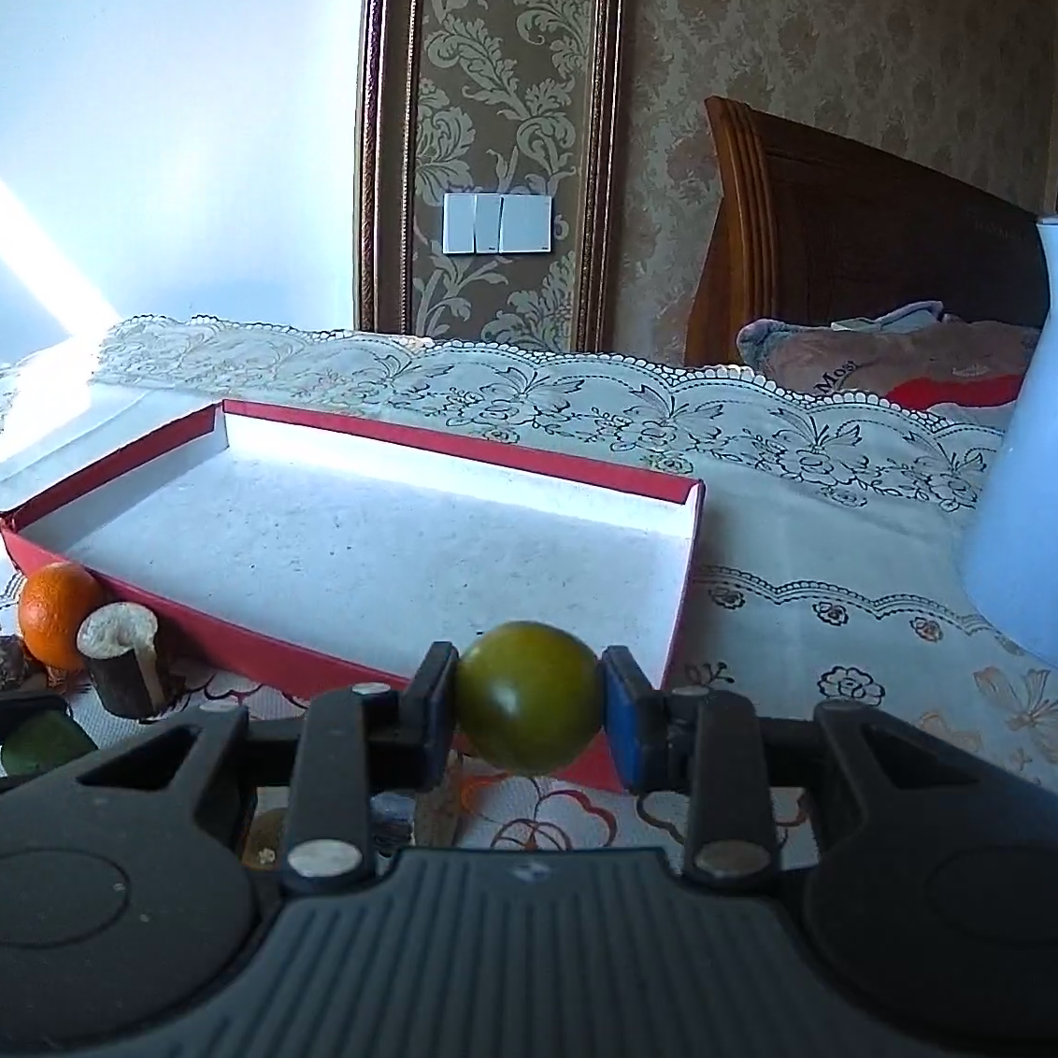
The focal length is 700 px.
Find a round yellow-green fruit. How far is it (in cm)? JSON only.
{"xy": [526, 683], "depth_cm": 12.2}
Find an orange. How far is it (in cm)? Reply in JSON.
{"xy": [59, 595], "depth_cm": 22.2}
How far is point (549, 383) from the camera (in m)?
0.580
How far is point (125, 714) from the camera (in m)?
0.225
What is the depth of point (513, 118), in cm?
90.9
